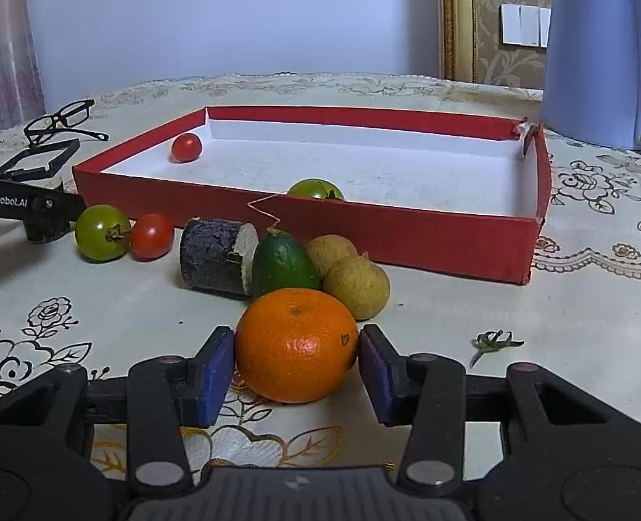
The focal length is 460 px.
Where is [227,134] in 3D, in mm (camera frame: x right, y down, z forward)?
(-93, -127, 449)

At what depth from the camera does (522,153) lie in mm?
349

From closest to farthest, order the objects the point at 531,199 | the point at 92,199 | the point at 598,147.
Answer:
the point at 531,199 < the point at 92,199 < the point at 598,147

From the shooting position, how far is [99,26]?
109.6cm

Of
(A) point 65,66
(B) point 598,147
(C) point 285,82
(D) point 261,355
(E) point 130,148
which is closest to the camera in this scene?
(D) point 261,355

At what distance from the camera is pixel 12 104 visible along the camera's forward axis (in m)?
1.168

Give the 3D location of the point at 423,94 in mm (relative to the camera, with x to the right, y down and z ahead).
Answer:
(147, -231, 609)

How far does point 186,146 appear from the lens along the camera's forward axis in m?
0.387

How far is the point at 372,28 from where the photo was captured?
99.0cm

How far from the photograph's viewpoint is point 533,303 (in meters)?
0.200

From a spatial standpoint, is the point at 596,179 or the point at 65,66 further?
the point at 65,66

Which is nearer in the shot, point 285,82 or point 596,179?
point 596,179

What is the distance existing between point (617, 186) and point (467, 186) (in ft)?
0.426

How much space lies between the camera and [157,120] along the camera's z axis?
1.856ft

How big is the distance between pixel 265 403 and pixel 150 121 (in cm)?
51.4

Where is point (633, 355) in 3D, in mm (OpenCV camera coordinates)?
(133, 42, 161)

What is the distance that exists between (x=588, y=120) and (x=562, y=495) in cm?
46.4

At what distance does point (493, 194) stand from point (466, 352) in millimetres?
163

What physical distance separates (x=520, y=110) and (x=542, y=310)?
427 millimetres

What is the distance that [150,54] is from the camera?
1.115m

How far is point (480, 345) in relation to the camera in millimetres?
178

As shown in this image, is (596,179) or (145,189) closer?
(145,189)

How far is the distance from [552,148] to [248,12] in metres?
0.899
